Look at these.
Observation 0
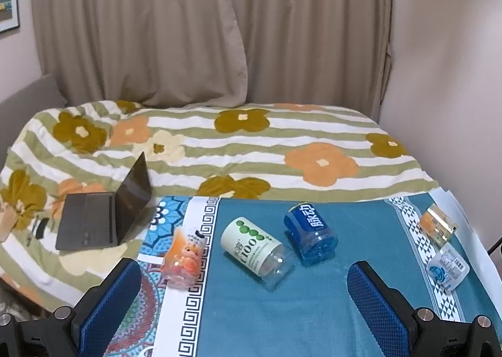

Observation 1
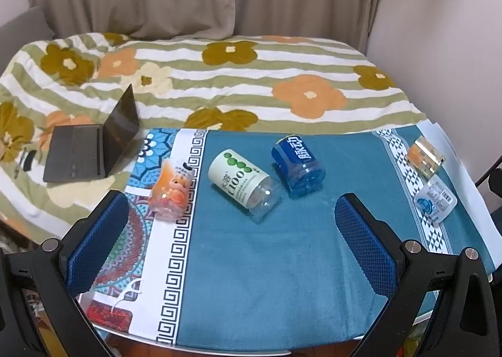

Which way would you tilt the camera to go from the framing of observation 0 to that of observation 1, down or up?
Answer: down
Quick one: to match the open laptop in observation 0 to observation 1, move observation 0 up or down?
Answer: up
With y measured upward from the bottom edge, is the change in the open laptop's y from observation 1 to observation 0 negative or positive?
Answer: negative
